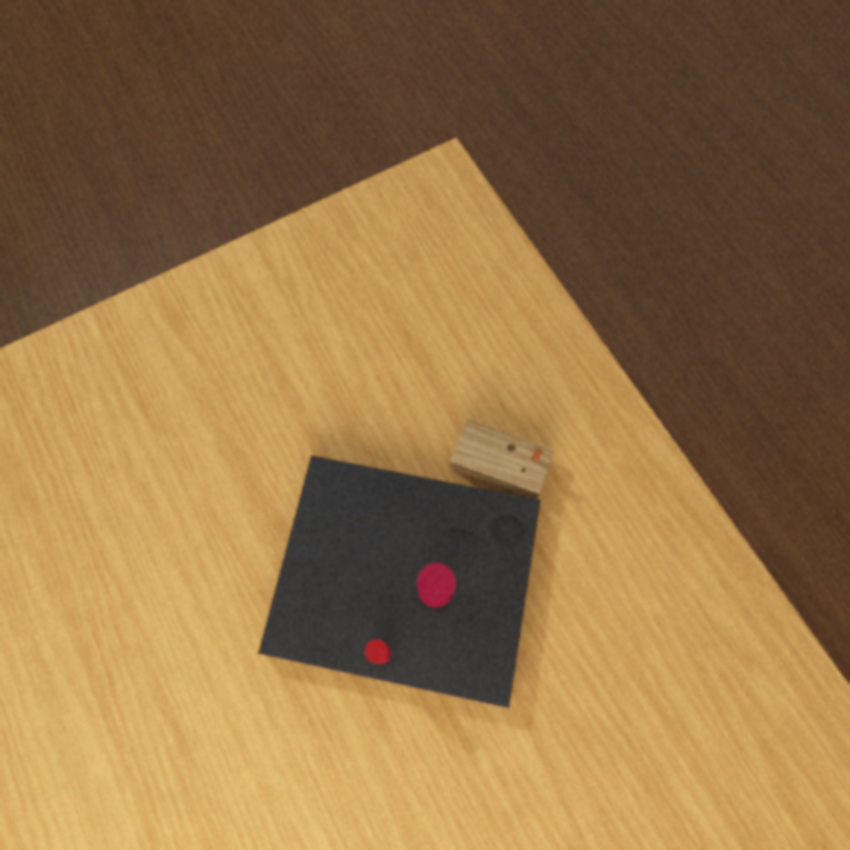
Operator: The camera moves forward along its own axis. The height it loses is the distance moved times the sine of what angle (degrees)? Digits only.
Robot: 71
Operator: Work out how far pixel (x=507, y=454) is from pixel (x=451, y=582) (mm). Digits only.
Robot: 132
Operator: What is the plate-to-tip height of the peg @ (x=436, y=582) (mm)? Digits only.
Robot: 40
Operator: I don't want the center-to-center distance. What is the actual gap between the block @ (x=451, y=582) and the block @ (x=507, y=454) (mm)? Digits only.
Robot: 5
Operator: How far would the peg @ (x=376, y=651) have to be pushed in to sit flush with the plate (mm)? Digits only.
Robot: 58
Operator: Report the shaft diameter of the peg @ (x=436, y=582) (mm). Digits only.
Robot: 30
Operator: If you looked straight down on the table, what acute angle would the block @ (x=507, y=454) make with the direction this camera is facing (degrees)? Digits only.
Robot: 68
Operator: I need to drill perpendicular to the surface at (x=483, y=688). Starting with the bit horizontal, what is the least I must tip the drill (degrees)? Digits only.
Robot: 90
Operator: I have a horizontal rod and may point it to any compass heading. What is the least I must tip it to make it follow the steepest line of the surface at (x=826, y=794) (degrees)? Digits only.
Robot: 0
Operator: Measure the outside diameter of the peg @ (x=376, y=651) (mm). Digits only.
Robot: 16
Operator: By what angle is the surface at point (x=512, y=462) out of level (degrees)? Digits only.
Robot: 1
